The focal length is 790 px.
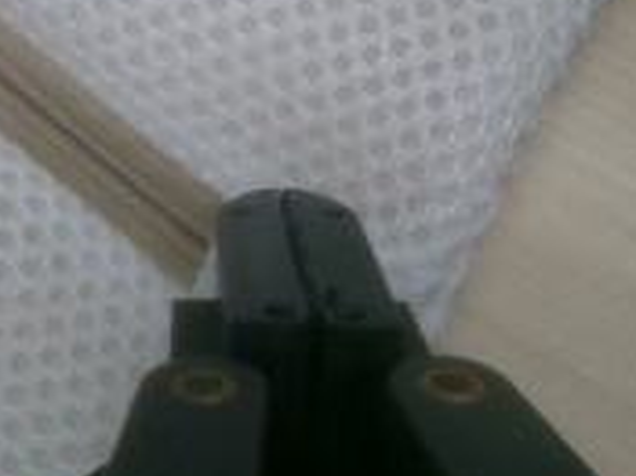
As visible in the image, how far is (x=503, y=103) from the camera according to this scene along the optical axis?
3.92 inches

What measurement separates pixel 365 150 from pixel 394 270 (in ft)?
0.050

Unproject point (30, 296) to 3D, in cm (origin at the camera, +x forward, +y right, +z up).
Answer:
(9.6, -3.6, -0.7)

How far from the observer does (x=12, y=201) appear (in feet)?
0.317

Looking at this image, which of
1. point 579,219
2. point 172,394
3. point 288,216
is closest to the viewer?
point 172,394

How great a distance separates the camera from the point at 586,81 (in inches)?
4.62

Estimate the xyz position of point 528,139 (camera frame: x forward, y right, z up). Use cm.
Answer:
(10.1, 2.5, 1.2)

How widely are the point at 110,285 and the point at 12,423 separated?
21 mm

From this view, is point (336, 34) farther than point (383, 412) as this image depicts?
Yes

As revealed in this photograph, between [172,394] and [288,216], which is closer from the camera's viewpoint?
[172,394]

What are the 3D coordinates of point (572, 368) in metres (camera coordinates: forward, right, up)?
(0.115, 0.034, -0.018)

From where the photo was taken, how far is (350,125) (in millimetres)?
99

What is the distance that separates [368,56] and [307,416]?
0.047m

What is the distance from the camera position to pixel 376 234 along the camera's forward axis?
9.9cm

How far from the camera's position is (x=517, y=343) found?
0.110 m

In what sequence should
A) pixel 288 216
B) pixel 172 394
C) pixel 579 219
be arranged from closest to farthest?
pixel 172 394, pixel 288 216, pixel 579 219

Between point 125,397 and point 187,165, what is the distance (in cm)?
3.0

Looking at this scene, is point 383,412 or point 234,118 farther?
point 234,118

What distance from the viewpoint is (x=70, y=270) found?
9.6 centimetres

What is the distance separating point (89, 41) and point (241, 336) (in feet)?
0.169

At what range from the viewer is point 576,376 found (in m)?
0.115

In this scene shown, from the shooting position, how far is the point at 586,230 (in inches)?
4.62
